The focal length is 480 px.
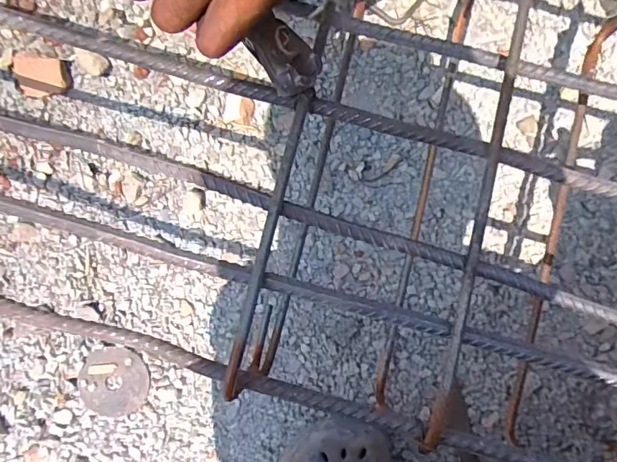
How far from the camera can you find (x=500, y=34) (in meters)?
0.49

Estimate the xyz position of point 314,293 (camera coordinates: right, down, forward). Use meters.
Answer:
(0.003, 0.035, 0.274)

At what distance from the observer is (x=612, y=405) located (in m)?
0.50

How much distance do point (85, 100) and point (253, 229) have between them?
21.1cm

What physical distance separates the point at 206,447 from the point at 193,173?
1.043 ft

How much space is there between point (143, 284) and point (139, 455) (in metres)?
0.17

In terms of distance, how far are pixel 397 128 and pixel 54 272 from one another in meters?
0.36

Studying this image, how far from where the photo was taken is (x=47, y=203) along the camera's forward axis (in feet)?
1.47

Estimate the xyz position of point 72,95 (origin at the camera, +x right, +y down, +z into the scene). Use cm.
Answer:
(-23.3, -13.4, 45.9)

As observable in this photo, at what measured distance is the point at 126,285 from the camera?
46.1 cm

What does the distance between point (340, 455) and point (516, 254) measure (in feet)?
0.85

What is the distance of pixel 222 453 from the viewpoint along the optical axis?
473 millimetres

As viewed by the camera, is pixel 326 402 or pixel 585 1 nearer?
pixel 326 402

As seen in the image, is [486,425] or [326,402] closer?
[326,402]

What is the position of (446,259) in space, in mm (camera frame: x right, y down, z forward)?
(80, 17, 288)

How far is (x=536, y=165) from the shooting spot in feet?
1.00

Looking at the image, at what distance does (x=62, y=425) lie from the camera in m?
0.45

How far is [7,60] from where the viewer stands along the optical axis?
0.44 metres

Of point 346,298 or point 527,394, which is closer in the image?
point 346,298

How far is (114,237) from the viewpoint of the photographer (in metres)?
0.26

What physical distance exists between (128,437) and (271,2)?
0.42m
